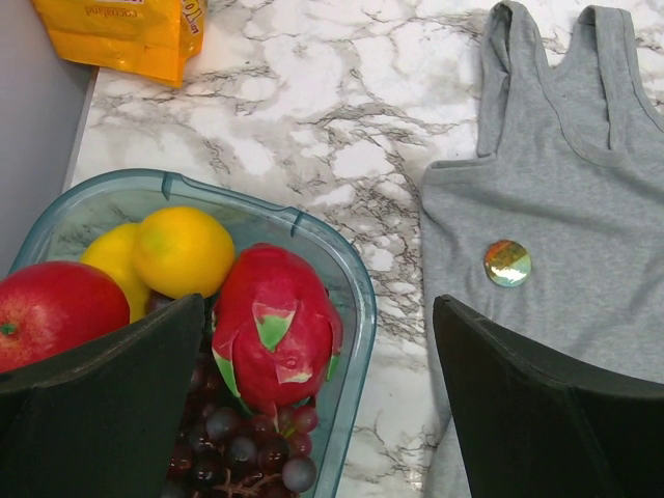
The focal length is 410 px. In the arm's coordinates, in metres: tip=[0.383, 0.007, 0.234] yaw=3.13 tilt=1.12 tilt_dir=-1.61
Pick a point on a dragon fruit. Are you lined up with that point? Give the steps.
Dragon fruit: at (276, 327)
Where the gripper would land if lowered straight down: (312, 327)
Gap right in the picture: about -0.024 m
Gap up in the picture: about -0.001 m
Picture right, in the arm's axes = (cos(yaw), sin(yaw)) = (cos(3.13), sin(3.13)) = (-1.000, 0.012)
Picture up, in the arm's axes = (-sin(yaw), cos(yaw)) = (-0.012, -1.000)
Move = gap right * picture right + gap up * picture up = -0.024 * (-1.000, 0.012) + (-0.001) * (-0.012, -1.000) = (0.024, 0.001) m
Target = tip + move = (0.383, 0.007) + (0.024, 0.001) = (0.407, 0.008) m
Length of the move = sqrt(0.024^2 + 0.001^2) = 0.024 m
Lined up (within 0.02 m)? 0.024 >= 0.02, so no
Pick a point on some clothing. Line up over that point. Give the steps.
Clothing: at (582, 187)
Where the gripper would land if lowered straight down: (312, 327)
Gap right in the picture: about 0.267 m
Gap up in the picture: about 0.143 m
Picture right, in the arm's axes = (cos(yaw), sin(yaw)) = (cos(3.13), sin(3.13)) = (-1.000, 0.012)
Picture up, in the arm's axes = (-sin(yaw), cos(yaw)) = (-0.012, -1.000)
Move = gap right * picture right + gap up * picture up = 0.267 * (-1.000, 0.012) + 0.143 * (-0.012, -1.000) = (-0.269, -0.140) m
Target = tip + move = (0.383, 0.007) + (-0.269, -0.140) = (0.114, -0.133) m
Length of the move = sqrt((-0.269)^2 + (-0.140)^2) = 0.303 m
Lined up already (within 0.02 m)? 0.303 >= 0.02, so no
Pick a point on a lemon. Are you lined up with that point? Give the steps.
Lemon: at (182, 249)
Where the gripper would land if lowered straight down: (312, 327)
Gap right in the picture: about -0.088 m
Gap up in the picture: about 0.050 m
Picture right, in the arm's axes = (cos(yaw), sin(yaw)) = (cos(3.13), sin(3.13)) = (-1.000, 0.012)
Picture up, in the arm's axes = (-sin(yaw), cos(yaw)) = (-0.012, -1.000)
Move = gap right * picture right + gap up * picture up = -0.088 * (-1.000, 0.012) + 0.050 * (-0.012, -1.000) = (0.087, -0.051) m
Target = tip + move = (0.383, 0.007) + (0.087, -0.051) = (0.470, -0.044) m
Length of the move = sqrt(0.087^2 + (-0.051)^2) = 0.101 m
Lined up (within 0.02 m)? 0.101 >= 0.02, so no
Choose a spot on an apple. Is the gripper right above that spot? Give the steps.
Apple: at (53, 312)
Where the gripper would land if lowered straight down: (312, 327)
Gap right in the picture: about -0.147 m
Gap up in the picture: about 0.004 m
Picture right, in the arm's axes = (cos(yaw), sin(yaw)) = (cos(3.13), sin(3.13)) = (-1.000, 0.012)
Picture up, in the arm's axes = (-sin(yaw), cos(yaw)) = (-0.012, -1.000)
Move = gap right * picture right + gap up * picture up = -0.147 * (-1.000, 0.012) + 0.004 * (-0.012, -1.000) = (0.147, -0.006) m
Target = tip + move = (0.383, 0.007) + (0.147, -0.006) = (0.530, 0.001) m
Length of the move = sqrt(0.147^2 + (-0.006)^2) = 0.147 m
Lined up (within 0.02 m)? 0.147 >= 0.02, so no
